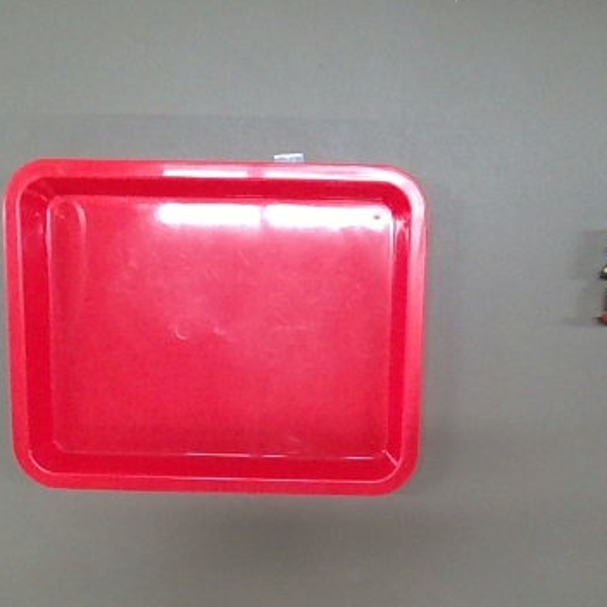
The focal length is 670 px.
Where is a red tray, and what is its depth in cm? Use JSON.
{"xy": [218, 318], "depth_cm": 57.1}
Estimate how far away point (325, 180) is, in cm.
53.0
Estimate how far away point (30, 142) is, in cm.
54.9
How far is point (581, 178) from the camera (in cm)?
55.0
